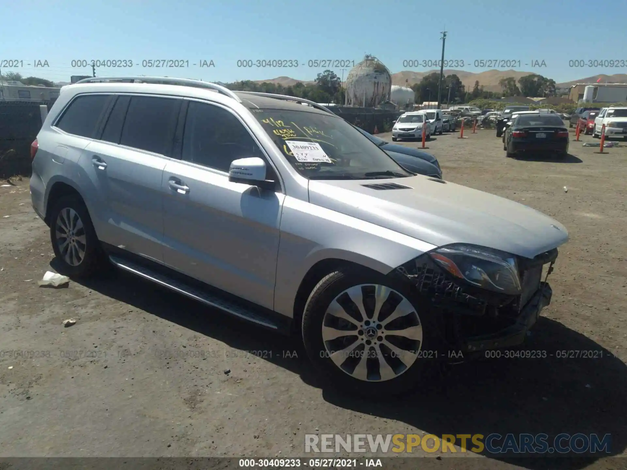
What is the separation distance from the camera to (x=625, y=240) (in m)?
6.91

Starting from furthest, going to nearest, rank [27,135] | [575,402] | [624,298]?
[27,135]
[624,298]
[575,402]

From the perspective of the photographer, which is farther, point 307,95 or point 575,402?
point 307,95

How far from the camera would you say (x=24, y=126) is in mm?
12039

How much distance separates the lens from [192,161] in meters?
4.04

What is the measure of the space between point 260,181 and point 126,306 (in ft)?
6.44

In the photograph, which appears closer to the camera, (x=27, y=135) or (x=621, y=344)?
(x=621, y=344)

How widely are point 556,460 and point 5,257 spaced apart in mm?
5831

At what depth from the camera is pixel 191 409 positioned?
311cm

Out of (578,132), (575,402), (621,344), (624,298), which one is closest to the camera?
(575,402)

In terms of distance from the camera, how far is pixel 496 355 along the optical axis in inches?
149

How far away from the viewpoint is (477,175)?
1348 cm

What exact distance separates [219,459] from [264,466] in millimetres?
237

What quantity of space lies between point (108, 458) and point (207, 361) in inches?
42.5

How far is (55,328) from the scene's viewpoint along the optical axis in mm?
4176

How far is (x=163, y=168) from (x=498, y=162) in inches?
568

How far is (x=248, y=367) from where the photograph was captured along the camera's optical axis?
360 centimetres

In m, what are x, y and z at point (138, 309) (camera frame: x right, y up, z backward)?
(-1.51, -0.65, -4.51)

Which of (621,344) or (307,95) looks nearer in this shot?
(621,344)

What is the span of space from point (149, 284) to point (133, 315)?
75 cm

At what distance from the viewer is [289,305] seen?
341cm

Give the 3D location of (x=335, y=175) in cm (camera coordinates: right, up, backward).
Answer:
(15, 42, -368)

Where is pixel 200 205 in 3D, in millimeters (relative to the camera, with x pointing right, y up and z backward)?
(-819, 215, -3793)
